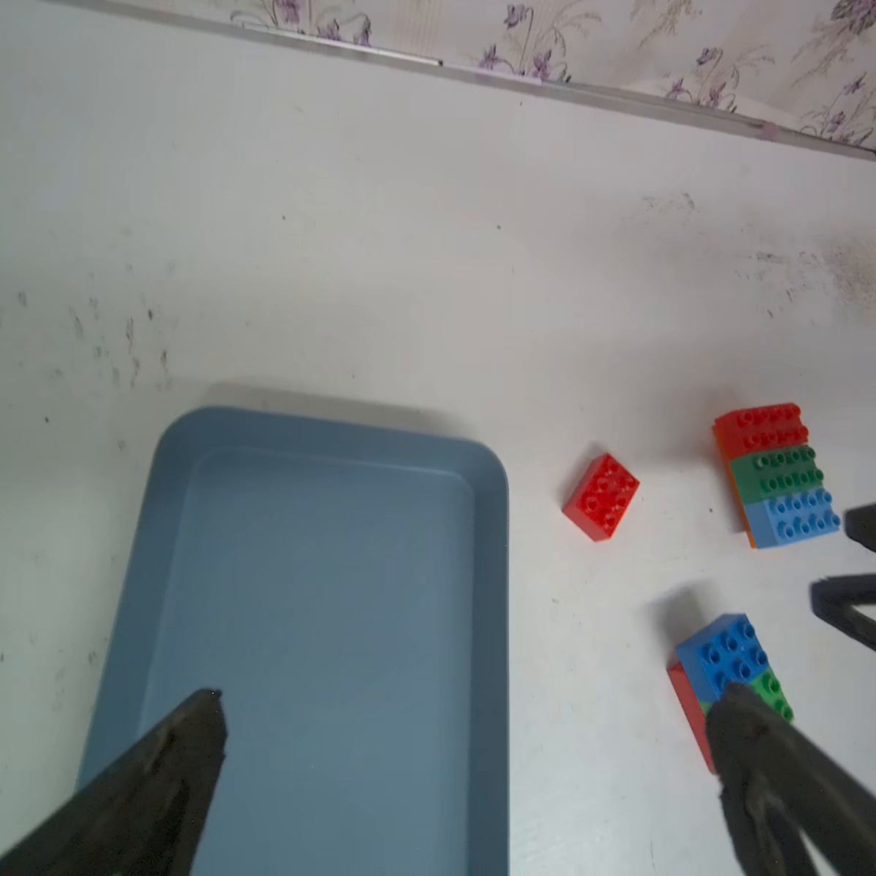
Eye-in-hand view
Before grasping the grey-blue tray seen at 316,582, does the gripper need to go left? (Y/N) Y
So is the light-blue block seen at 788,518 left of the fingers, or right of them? right
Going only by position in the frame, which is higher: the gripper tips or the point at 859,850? the gripper tips
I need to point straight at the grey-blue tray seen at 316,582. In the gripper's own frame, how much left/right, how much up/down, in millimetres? 89 mm left, 110 mm down
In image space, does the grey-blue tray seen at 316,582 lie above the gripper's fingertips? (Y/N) Y
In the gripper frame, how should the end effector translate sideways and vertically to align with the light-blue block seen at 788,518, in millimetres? 229 mm right, 125 mm down
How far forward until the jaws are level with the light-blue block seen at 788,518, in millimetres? about 227 mm
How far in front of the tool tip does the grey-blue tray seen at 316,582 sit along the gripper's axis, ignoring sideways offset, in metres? about 0.152 m
